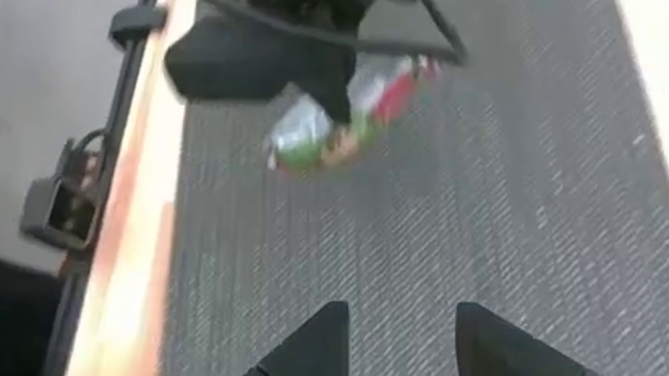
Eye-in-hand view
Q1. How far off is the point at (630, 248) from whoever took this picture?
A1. Approx. 12.6in.

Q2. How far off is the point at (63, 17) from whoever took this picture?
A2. Approx. 77.2in.

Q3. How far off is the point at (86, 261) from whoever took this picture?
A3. Approx. 16.6in.

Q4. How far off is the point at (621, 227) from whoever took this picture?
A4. Approx. 12.9in.

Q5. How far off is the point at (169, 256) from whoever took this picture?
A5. Approx. 16.0in.

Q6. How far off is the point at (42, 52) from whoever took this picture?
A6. Approx. 74.8in.

